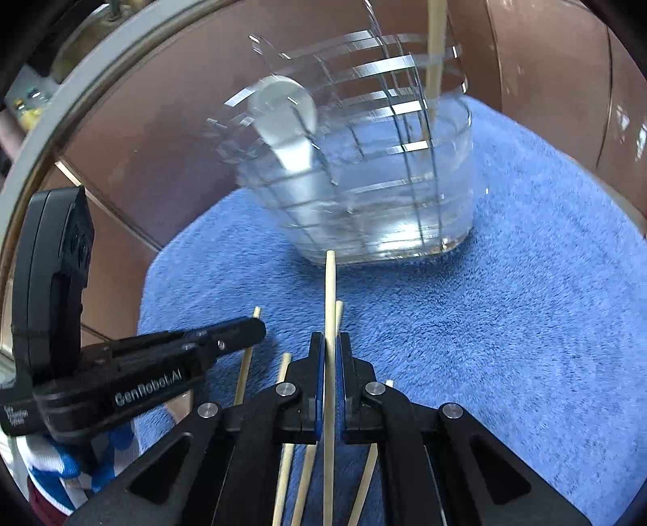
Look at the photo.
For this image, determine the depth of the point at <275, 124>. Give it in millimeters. ~114 millimeters
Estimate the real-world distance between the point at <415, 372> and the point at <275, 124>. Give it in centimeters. ~15.7 centimeters
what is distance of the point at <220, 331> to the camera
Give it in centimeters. ~12.6 centimeters
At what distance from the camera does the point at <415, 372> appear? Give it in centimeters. ~12.7 centimeters
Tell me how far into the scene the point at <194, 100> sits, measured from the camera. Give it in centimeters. ~23.4 centimeters
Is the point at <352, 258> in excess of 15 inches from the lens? No
